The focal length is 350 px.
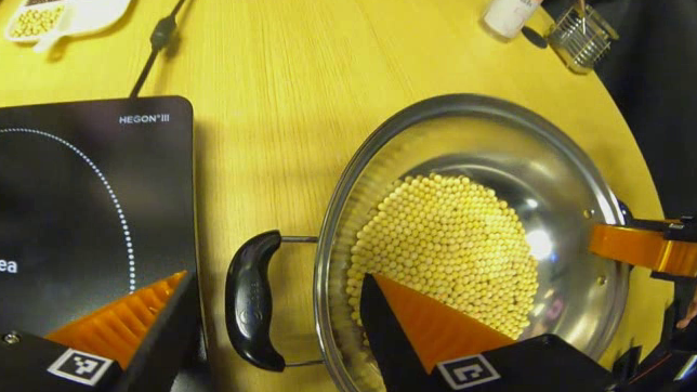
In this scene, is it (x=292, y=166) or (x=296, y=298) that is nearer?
(x=296, y=298)

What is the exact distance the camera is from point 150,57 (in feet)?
0.767

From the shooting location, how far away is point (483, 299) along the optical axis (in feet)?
0.781

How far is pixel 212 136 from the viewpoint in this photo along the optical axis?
0.805ft

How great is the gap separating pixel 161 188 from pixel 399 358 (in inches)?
6.24

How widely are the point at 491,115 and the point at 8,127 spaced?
348 mm

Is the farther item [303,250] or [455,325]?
[303,250]

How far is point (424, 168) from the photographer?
249mm

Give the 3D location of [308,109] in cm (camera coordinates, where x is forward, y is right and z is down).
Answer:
(27.9, -3.2, -8.1)

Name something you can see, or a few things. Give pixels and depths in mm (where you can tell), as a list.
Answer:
- black induction cooktop (23,198): 142 mm
- yellow round table (283,36): 303 mm
- black cord (163,30)

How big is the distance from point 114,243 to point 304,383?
0.158 metres

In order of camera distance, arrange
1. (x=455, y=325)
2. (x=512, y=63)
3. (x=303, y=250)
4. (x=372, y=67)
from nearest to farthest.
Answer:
1. (x=455, y=325)
2. (x=303, y=250)
3. (x=372, y=67)
4. (x=512, y=63)

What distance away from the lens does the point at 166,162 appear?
0.184 meters

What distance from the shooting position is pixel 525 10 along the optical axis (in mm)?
341

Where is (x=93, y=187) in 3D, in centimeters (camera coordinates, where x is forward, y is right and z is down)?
(16.2, -14.6, 0.1)

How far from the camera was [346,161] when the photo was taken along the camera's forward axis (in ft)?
0.891

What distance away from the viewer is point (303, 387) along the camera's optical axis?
0.658 ft

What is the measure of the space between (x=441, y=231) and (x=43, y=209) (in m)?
0.262
